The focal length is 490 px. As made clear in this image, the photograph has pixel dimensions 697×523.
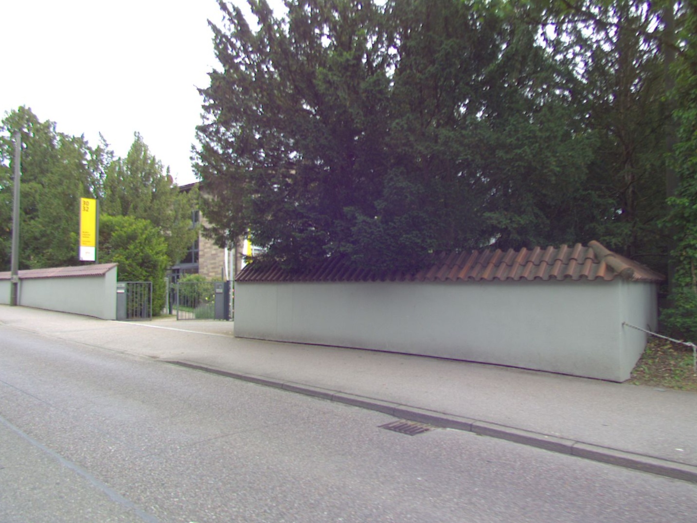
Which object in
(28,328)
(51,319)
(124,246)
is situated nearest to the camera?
(28,328)

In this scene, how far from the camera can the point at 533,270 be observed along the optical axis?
25.6 ft

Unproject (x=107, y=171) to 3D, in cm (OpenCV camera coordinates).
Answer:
(-1356, -491, 2743)

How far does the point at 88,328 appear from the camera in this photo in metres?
16.8

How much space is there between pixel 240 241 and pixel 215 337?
292cm

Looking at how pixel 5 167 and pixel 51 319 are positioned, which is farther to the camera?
pixel 5 167

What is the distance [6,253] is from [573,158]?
3476 centimetres

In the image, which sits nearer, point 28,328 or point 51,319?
point 28,328

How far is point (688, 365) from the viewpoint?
311 inches

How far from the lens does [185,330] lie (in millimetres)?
16373

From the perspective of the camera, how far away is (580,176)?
789cm

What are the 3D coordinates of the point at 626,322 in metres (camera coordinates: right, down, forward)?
(3.98, 0.85, 6.92)

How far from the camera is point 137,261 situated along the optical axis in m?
21.4

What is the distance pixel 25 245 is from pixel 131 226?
610 inches

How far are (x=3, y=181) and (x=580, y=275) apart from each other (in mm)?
37327

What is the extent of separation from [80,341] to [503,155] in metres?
11.5

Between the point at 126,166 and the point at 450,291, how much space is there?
21369mm

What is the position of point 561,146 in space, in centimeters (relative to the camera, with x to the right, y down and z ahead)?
(327, -172, 745)

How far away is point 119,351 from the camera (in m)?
11.2

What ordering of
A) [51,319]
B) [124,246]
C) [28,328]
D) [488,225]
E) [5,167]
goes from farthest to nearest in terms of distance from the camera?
[5,167], [124,246], [51,319], [28,328], [488,225]

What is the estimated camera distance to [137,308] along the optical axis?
2175 centimetres

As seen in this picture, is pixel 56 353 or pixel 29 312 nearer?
pixel 56 353

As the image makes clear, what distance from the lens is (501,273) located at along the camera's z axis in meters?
8.06
